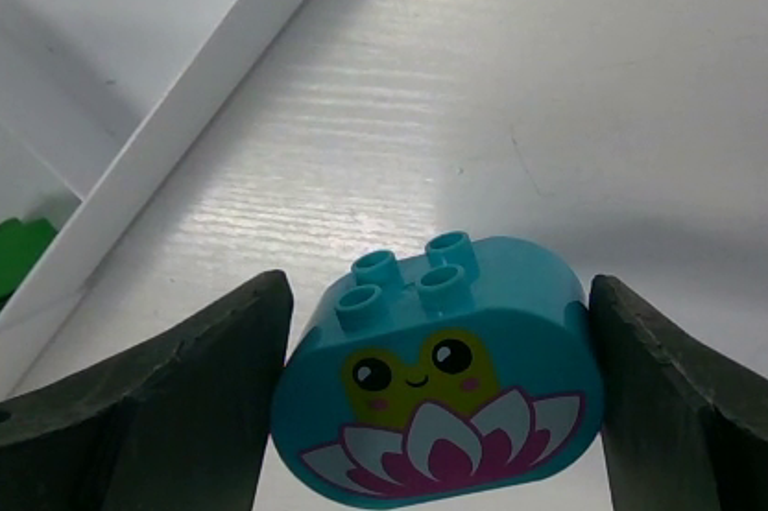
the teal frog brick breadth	6 centimeters
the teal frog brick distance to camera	13 centimeters
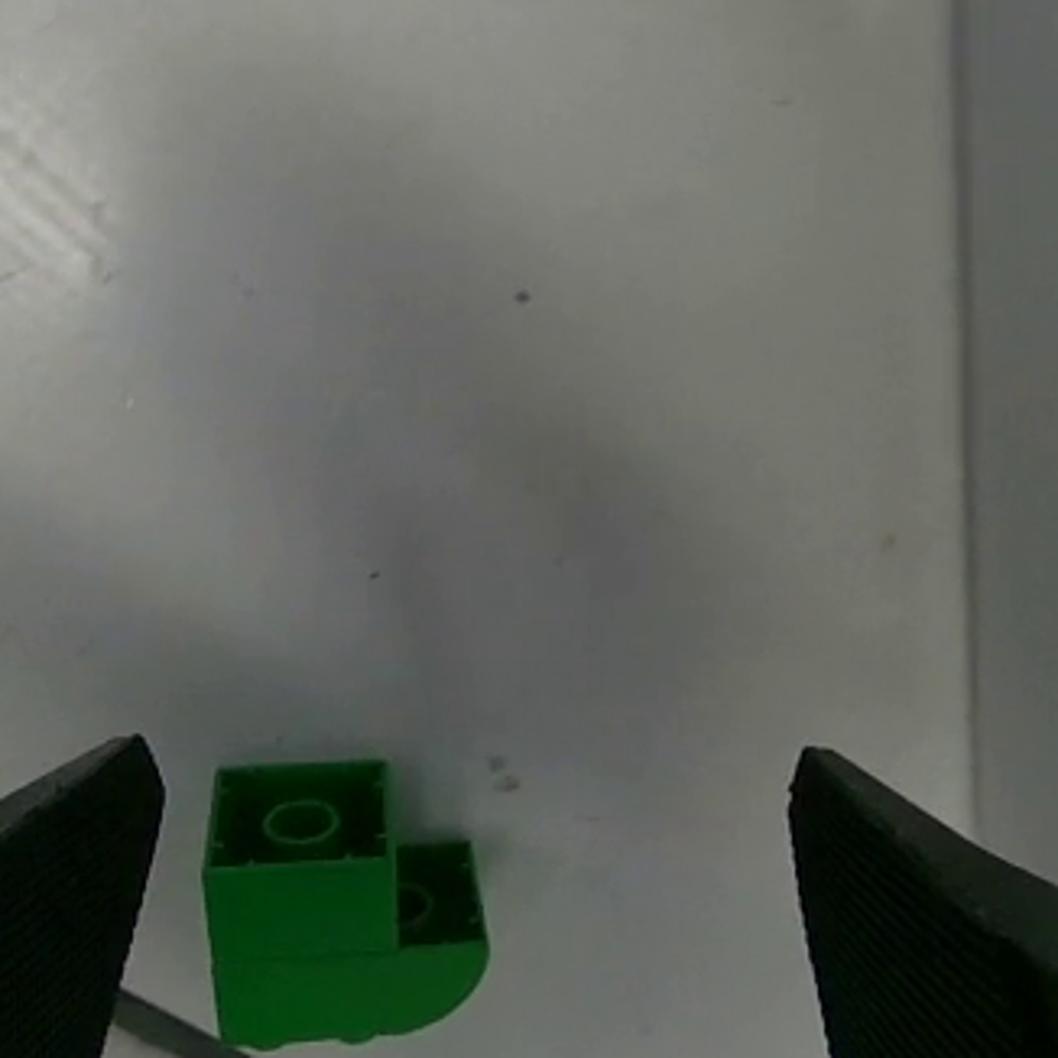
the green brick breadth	3 centimeters
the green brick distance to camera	21 centimeters
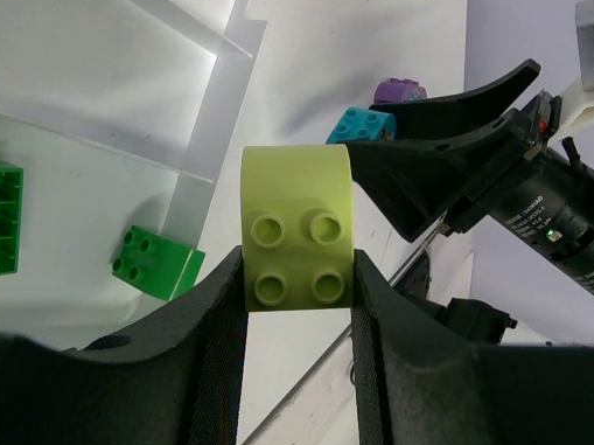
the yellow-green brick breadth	3 centimeters
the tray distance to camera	29 centimeters
